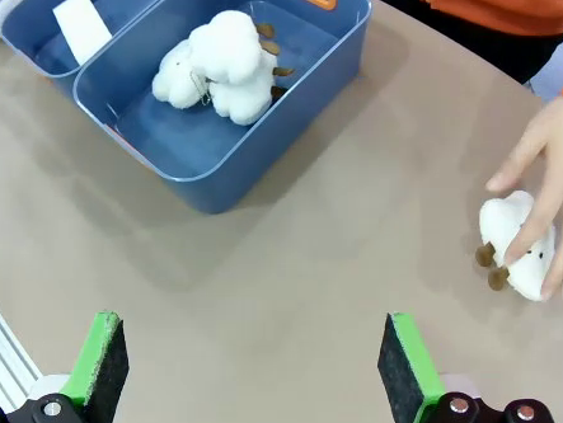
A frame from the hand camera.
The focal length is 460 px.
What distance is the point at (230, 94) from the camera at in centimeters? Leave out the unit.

44.4

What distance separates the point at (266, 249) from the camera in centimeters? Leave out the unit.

44.0

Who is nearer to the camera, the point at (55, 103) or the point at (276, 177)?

point at (276, 177)

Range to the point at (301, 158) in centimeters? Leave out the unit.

47.3

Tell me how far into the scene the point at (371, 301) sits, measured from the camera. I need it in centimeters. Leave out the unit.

41.2

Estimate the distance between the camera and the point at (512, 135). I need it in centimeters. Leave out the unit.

46.1

